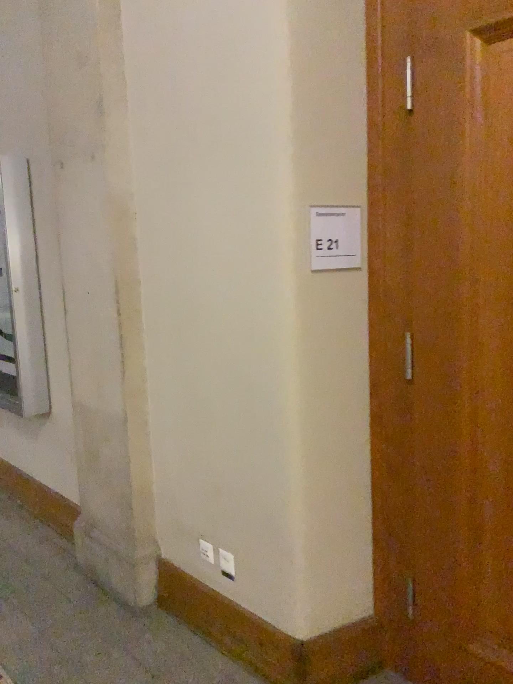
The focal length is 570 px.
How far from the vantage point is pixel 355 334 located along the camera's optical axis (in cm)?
202

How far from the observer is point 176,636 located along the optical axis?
2422 millimetres

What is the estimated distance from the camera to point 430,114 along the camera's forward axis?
1.77 meters

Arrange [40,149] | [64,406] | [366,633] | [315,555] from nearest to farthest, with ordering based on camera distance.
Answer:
[315,555] < [366,633] < [40,149] < [64,406]

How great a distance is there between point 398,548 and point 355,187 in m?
1.30

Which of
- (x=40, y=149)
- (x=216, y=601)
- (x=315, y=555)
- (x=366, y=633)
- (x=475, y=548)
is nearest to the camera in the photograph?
(x=475, y=548)

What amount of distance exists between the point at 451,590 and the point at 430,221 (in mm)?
1226

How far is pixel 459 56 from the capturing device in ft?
5.49

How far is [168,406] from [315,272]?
97 centimetres

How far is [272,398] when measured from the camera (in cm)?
199

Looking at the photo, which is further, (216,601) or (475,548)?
(216,601)

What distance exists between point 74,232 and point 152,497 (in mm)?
1289

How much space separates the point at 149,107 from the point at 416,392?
155 centimetres

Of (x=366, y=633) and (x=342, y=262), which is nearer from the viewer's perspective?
(x=342, y=262)

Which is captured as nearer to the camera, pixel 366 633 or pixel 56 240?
pixel 366 633

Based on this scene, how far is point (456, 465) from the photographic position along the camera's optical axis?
6.01ft

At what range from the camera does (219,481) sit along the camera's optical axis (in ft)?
7.45

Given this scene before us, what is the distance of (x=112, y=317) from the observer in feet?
8.19

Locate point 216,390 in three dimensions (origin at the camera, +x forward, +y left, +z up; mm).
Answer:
(2219, 152, -218)

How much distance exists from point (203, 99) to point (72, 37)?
858mm

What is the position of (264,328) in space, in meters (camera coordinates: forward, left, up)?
(1.97, -0.03, 0.02)

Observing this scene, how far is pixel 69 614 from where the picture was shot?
2.59m

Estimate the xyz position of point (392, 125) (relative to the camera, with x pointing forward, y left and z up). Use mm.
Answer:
(1871, -453, 689)
